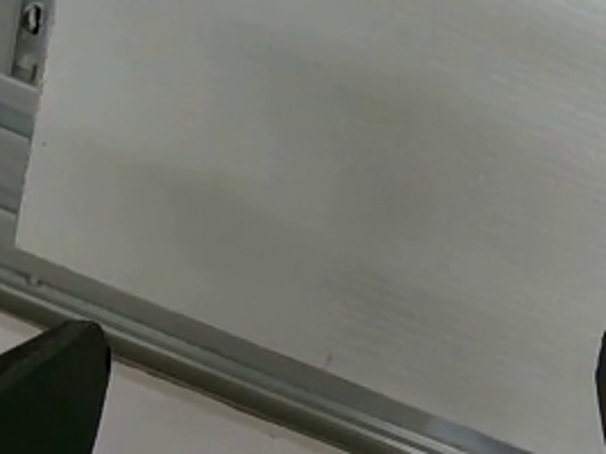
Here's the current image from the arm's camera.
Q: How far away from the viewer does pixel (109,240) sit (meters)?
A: It's about 0.286 m away.
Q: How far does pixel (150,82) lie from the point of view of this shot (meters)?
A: Pixel (150,82) sits about 0.259 m away.
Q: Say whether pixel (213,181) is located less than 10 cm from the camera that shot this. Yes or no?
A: No
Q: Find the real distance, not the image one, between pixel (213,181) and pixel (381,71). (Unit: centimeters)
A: I'd say 6.2 cm.
